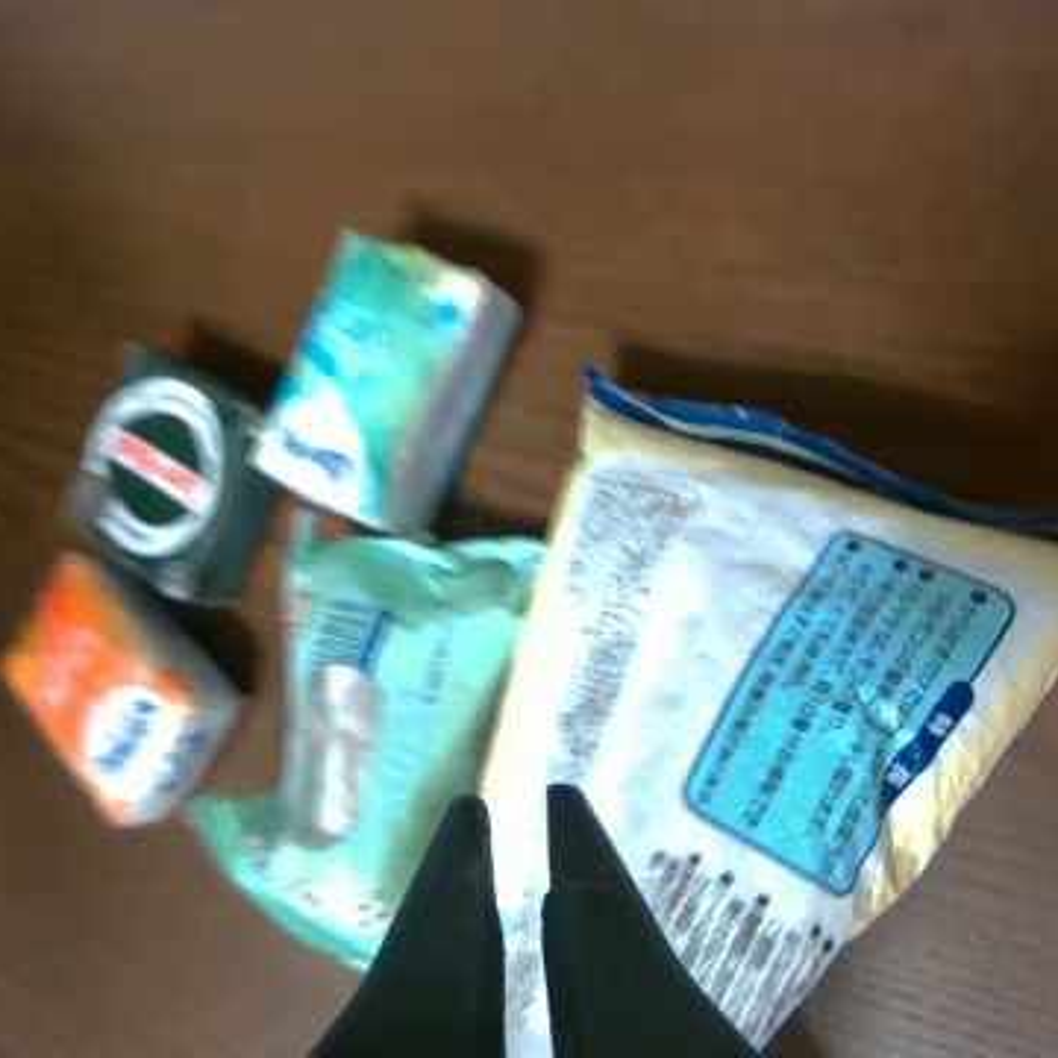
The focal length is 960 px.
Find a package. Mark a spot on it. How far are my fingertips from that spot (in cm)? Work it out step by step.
Where the fingertips would meet: at (489, 875), depth ≈ 9.5 cm
Package: at (377, 401), depth ≈ 25.0 cm
Ahead = object depth − fingertip depth = 25.0 − 9.5 = 15.5 cm
Right of the fingertips ≈ -2.9 cm
Down from the fingertips ≈ -6.7 cm
Straight-line distance = √(ahead² + right² + down²) = √(15.5² + (-2.9)² + (-6.7)²) = 17.1 cm
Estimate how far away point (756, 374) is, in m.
0.241
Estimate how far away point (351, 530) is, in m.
0.272
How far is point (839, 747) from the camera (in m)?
0.156
